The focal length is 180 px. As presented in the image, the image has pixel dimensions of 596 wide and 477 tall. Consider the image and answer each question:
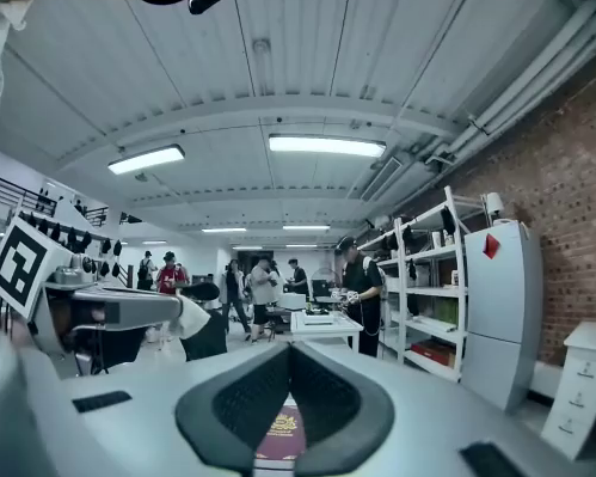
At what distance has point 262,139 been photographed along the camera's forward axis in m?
2.122

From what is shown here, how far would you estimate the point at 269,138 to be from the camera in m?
1.641

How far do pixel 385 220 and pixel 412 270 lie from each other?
114.5cm

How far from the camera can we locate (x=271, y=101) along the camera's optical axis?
1488mm

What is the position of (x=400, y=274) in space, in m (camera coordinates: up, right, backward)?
(-0.461, 1.384, -2.216)

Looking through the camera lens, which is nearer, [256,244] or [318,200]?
[318,200]

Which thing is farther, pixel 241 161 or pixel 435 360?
pixel 241 161

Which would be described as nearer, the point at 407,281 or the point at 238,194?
the point at 407,281

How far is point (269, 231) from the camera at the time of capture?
438.6 centimetres

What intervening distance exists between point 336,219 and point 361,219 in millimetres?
649

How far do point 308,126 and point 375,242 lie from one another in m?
2.118

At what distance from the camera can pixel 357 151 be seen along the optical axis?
179.4cm

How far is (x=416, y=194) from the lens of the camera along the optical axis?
103.64 inches

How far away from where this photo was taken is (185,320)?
148 millimetres

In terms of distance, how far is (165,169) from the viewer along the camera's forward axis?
2.455 metres

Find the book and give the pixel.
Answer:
[283,433]

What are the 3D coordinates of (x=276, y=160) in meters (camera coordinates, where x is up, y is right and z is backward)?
(1.154, -0.311, -2.574)

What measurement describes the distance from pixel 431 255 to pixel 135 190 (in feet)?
16.512
